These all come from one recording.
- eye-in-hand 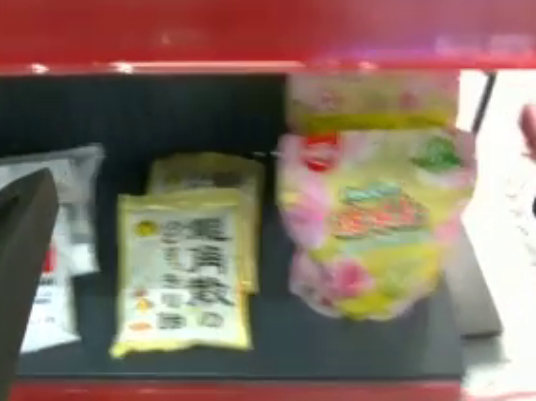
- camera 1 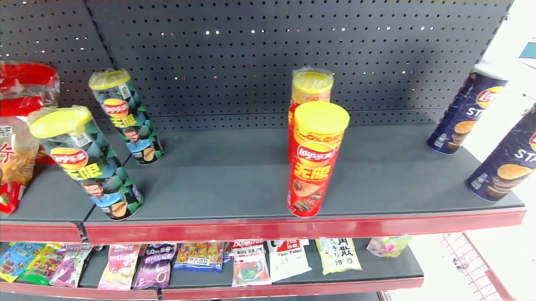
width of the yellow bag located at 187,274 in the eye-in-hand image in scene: 0.121 m
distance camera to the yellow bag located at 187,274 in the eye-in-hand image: 0.628 m
